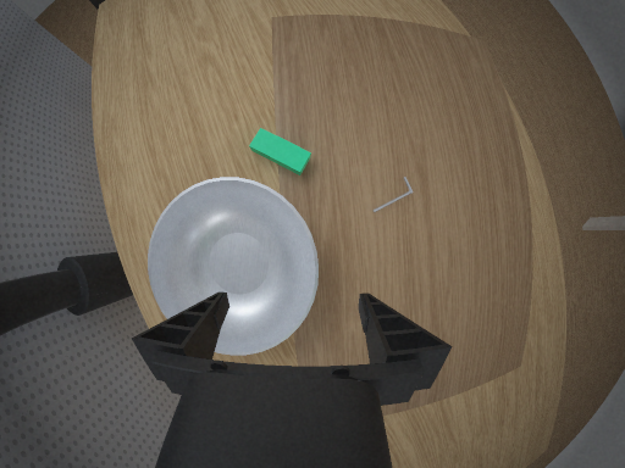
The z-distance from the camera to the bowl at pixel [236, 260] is 10.8 inches.
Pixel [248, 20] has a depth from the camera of 10.9 inches.
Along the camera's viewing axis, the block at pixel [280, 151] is 10.3 inches out.
